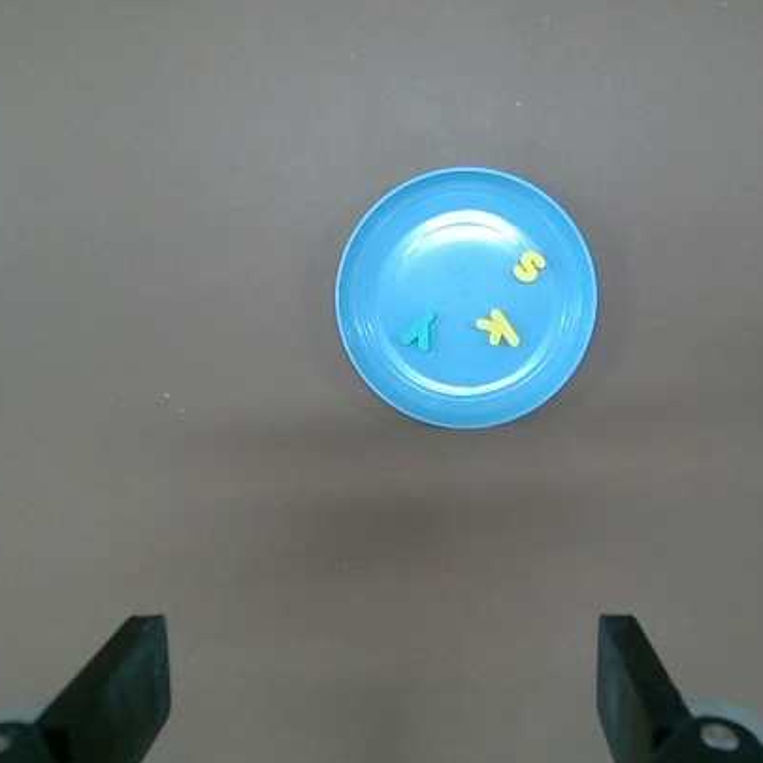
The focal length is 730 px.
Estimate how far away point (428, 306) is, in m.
0.569
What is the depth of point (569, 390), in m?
0.585
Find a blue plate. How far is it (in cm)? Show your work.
Pixel: (466, 298)
Opposite edges: (336, 297), (596, 297)
Apparent size = 596 - 336 = 260 px
True size ~ 19.7 cm
Distance from the camera = focal length * true size / apparent size = 730 * 19.7 / 260 = 55.3 cm
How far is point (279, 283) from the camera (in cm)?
57.4
